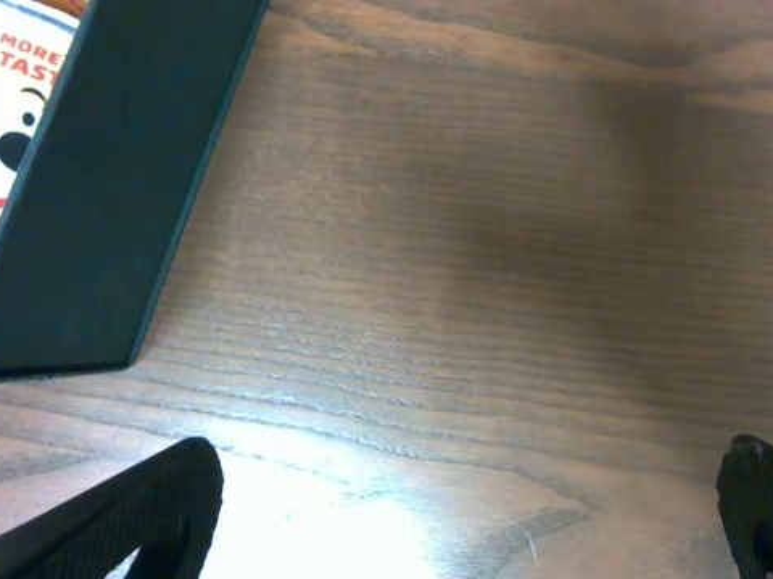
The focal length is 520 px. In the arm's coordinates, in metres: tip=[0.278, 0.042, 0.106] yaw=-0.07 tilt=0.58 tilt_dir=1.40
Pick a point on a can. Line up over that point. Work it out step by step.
Can: pixel (10, 32)
Where the gripper would land: (444, 415)
Offset right in the picture ~ -0.126 m
Offset up in the picture ~ 0.113 m
Picture right, in the arm's axes = (cos(yaw), sin(yaw)) = (cos(-0.07), sin(-0.07)) = (0.998, -0.070)
Picture up, in the arm's axes = (-sin(yaw), cos(yaw)) = (0.070, 0.998)
Move = offset right * picture right + offset up * picture up = -0.126 * (0.998, -0.070) + 0.113 * (0.070, 0.998) = (-0.118, 0.122) m
New position = tip + move = (0.278, 0.042) + (-0.118, 0.122) = (0.160, 0.164) m
Distance to move = sqrt((-0.118)**2 + 0.122**2) = 0.170 m
Lined up to begin with (within 0.02 m)? 0.170 >= 0.02, so no
